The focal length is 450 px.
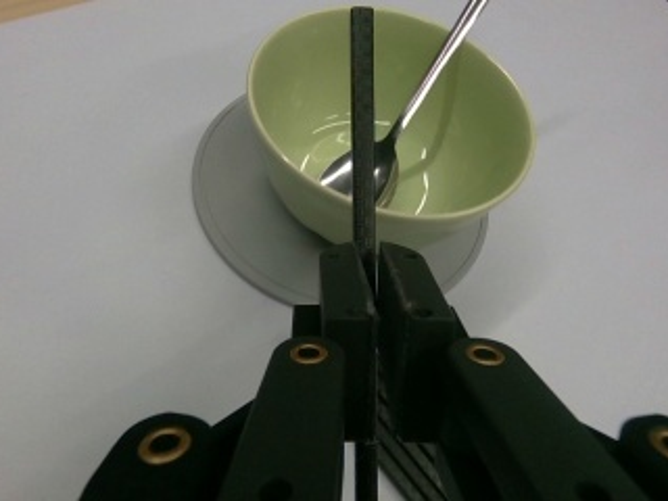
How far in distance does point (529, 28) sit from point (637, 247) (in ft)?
0.658

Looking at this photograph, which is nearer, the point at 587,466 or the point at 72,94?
the point at 587,466

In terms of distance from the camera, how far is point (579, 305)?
0.235 m

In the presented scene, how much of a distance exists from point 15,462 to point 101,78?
0.665ft

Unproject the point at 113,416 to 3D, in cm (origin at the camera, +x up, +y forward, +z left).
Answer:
(-6.4, 17.2, 8.5)

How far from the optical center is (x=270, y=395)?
61 millimetres

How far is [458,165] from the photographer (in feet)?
0.760

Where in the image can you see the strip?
(362, 126)

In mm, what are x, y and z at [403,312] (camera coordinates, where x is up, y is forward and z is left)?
(-11, 77, -12)

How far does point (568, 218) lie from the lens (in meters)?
0.264

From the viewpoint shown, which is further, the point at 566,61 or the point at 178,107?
the point at 566,61

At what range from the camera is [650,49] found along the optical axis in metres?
0.374

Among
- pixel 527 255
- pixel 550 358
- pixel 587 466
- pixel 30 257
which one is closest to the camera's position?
pixel 587 466

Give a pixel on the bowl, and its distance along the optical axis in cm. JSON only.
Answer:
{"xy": [468, 134], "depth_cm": 22.8}

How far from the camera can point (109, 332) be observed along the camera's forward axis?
187 mm

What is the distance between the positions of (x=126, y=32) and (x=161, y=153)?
104 mm

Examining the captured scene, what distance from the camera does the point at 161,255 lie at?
20.9cm

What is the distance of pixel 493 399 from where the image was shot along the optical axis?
61 millimetres
